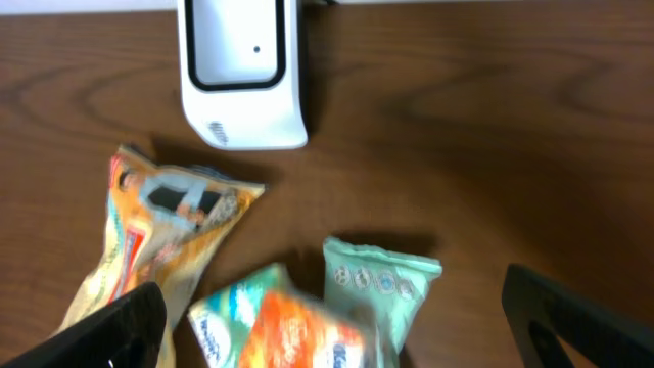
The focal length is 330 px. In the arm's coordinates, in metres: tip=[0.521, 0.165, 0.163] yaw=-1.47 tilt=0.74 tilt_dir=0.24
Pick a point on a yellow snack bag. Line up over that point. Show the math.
Yellow snack bag: at (176, 205)
Going straight down, the gripper lands at: (350, 294)
Gap right in the image ≈ -0.113 m
Gap up in the image ≈ 0.055 m
Image right, in the arm's axes = (cos(yaw), sin(yaw)) = (cos(-1.47), sin(-1.47)) = (0.101, -0.995)
Image up, in the arm's axes = (-sin(yaw), cos(yaw)) = (0.995, 0.101)
Move = gap right * image right + gap up * image up = -0.113 * (0.101, -0.995) + 0.055 * (0.995, 0.101) = (0.043, 0.118) m
Goal = tip + move = (0.521, 0.165) + (0.043, 0.118) = (0.564, 0.283) m
Distance to move = sqrt(0.043^2 + 0.118^2) = 0.126 m
Lined up already (within 0.02 m)? 0.126 >= 0.02, so no
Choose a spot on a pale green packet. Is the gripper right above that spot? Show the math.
Pale green packet: at (223, 313)
Going straight down, the gripper lands at: (350, 294)
Gap right in the image ≈ -0.089 m
Gap up in the image ≈ -0.014 m
Image right, in the arm's axes = (cos(yaw), sin(yaw)) = (cos(-1.47), sin(-1.47)) = (0.101, -0.995)
Image up, in the arm's axes = (-sin(yaw), cos(yaw)) = (0.995, 0.101)
Move = gap right * image right + gap up * image up = -0.089 * (0.101, -0.995) + (-0.014) * (0.995, 0.101) = (-0.023, 0.087) m
Goal = tip + move = (0.521, 0.165) + (-0.023, 0.087) = (0.498, 0.252) m
Distance to move = sqrt((-0.023)^2 + 0.087^2) = 0.090 m
Lined up (within 0.02 m)? 0.090 >= 0.02, so no
